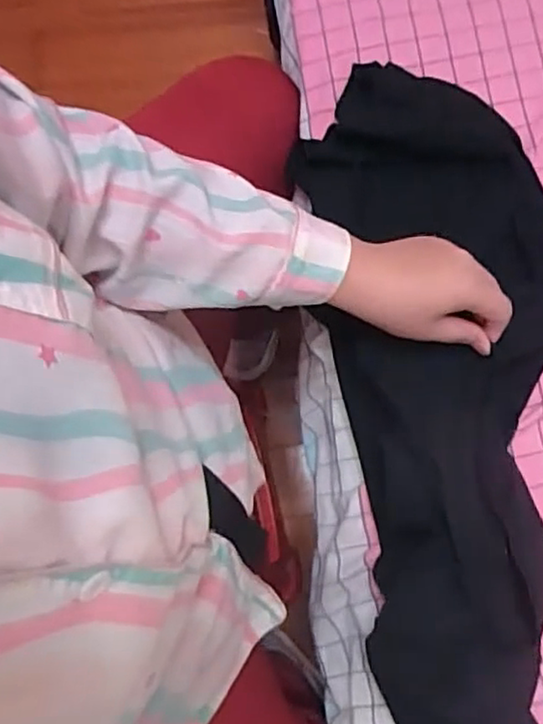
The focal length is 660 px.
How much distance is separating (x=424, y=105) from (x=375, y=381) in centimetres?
27.6

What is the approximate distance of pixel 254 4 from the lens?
131.0 centimetres

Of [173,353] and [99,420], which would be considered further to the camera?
[173,353]

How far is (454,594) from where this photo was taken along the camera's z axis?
0.538 metres

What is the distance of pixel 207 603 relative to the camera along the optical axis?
44.1 centimetres

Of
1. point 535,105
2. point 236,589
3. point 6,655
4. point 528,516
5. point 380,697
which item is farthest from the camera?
point 535,105

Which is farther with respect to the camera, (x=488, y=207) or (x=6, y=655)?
(x=488, y=207)

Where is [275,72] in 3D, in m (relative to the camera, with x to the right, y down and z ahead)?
(0.008, -0.305, 0.700)

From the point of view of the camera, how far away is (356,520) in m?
0.607

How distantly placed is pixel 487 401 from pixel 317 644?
298 mm

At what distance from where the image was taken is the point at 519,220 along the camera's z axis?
590 millimetres

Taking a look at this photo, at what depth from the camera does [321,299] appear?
483 mm

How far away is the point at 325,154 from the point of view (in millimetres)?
635

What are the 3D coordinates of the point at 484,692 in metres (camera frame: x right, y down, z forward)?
(0.181, 0.280, 0.537)

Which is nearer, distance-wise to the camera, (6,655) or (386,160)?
(6,655)

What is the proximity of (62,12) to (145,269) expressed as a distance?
1.116 meters

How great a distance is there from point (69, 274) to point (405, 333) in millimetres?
264

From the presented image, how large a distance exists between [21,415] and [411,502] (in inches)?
15.09

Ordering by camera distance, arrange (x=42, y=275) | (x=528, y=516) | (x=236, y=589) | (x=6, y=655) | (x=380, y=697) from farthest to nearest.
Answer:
1. (x=380, y=697)
2. (x=528, y=516)
3. (x=236, y=589)
4. (x=42, y=275)
5. (x=6, y=655)

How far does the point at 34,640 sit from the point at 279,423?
86.6 centimetres

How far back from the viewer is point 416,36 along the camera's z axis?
68.3 cm

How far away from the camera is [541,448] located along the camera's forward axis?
599mm

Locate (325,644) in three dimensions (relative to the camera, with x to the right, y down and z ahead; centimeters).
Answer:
(5.5, 27.5, 63.8)
